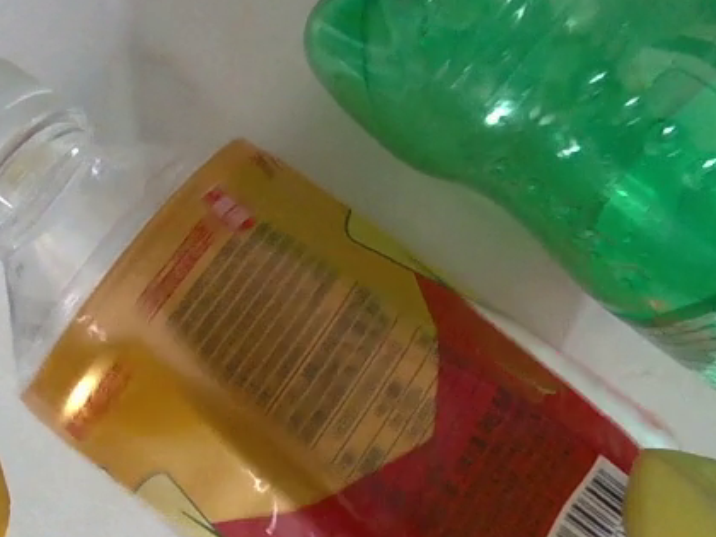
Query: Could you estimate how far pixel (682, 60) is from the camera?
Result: Estimated at 9.0 centimetres.
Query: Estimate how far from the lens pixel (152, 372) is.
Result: Depth: 8.8 centimetres.
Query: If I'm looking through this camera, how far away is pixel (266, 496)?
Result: Pixel (266, 496) sits about 9.1 centimetres away.
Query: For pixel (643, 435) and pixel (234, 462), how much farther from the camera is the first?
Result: That's about 6.4 centimetres.
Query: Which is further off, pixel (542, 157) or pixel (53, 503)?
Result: Pixel (53, 503) is farther.
